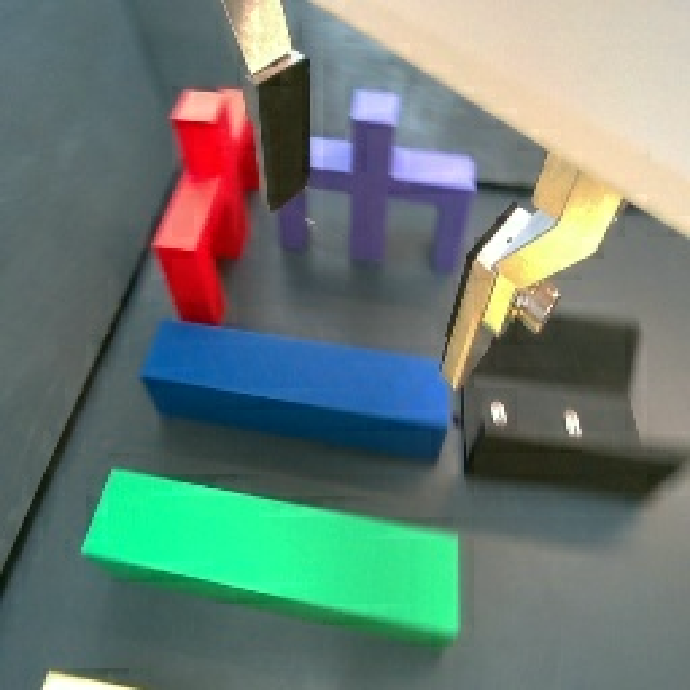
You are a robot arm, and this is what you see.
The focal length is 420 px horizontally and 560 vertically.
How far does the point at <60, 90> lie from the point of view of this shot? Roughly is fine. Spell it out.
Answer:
Thirteen inches.
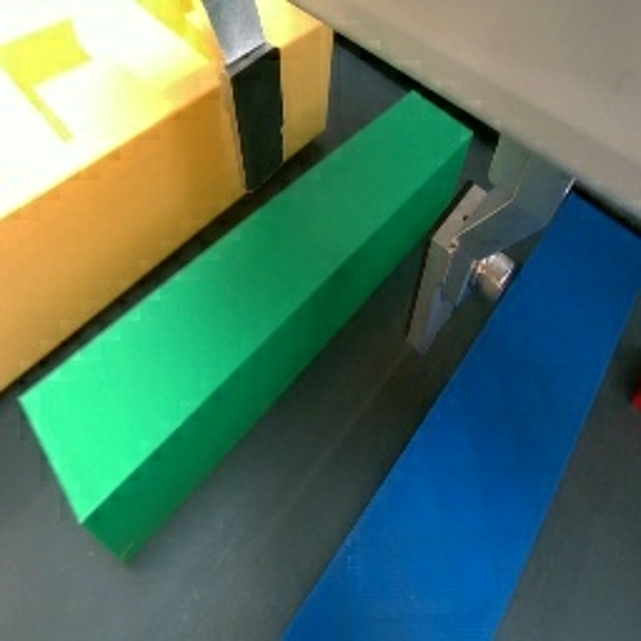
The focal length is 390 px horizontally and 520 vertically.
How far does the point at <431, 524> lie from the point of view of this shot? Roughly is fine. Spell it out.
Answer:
Four inches.
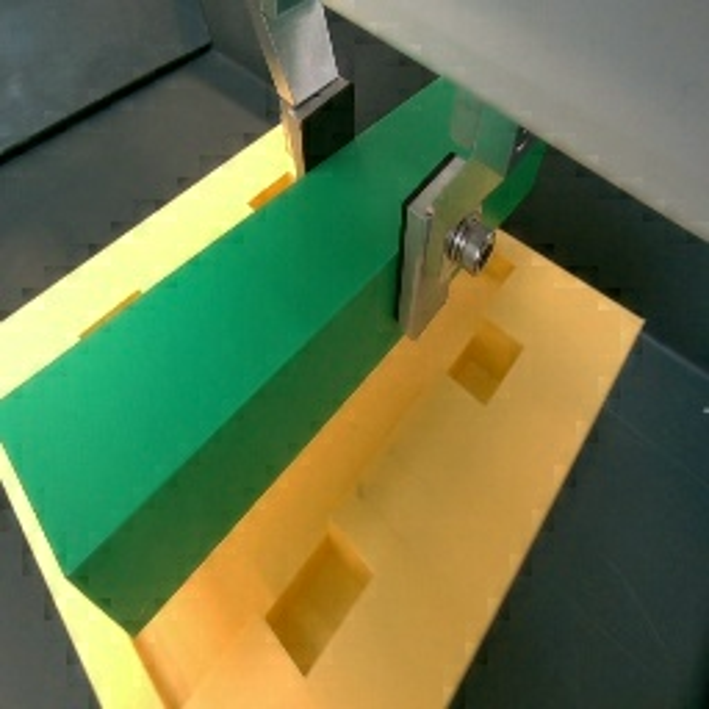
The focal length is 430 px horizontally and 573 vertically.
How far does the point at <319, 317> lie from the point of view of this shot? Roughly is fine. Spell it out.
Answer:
Four inches.
